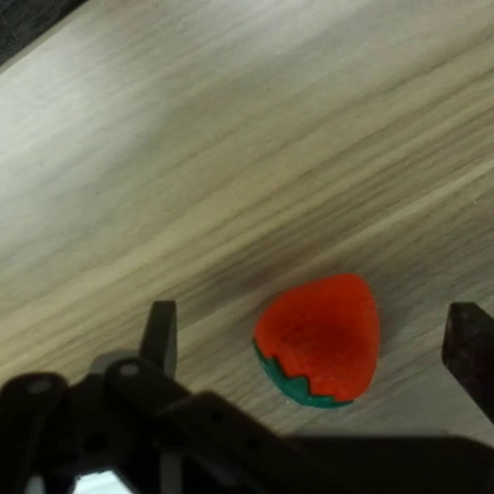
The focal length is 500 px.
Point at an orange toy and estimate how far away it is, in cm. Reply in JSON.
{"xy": [324, 337], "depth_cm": 17.0}
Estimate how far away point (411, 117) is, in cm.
18.6
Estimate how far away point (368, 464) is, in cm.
8.8
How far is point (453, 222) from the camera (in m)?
0.197
